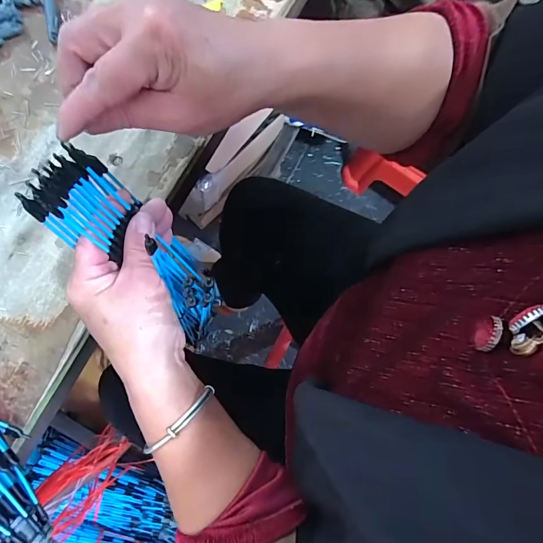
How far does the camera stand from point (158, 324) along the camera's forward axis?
0.24 meters

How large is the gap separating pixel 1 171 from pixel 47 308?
136 millimetres

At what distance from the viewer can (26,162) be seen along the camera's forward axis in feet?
1.07

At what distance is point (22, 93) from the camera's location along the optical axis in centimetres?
34.8

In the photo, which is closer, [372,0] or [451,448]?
[451,448]

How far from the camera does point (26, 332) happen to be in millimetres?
282

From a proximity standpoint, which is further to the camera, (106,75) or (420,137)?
(420,137)

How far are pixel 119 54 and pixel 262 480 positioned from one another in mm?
260

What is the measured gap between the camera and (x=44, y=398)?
0.896 ft

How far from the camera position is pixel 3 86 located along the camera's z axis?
345 mm

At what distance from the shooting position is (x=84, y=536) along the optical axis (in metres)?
0.71

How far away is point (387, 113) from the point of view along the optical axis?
11.01 inches

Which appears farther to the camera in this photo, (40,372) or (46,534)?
(40,372)

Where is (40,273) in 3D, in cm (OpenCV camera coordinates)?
(-19.4, 0.2, 30.0)

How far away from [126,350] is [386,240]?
0.18 meters

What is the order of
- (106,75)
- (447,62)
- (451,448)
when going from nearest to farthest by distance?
(451,448) → (106,75) → (447,62)

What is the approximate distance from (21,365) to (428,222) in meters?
0.30

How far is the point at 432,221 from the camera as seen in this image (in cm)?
23.2

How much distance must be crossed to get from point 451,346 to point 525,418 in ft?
0.13

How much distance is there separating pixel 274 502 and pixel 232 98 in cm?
24.2

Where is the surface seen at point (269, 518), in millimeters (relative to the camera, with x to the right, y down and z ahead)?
(-3, 154, 237)

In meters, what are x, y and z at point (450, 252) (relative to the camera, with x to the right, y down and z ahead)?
(0.089, -0.008, 0.220)

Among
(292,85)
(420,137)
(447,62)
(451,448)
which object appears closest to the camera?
(451,448)
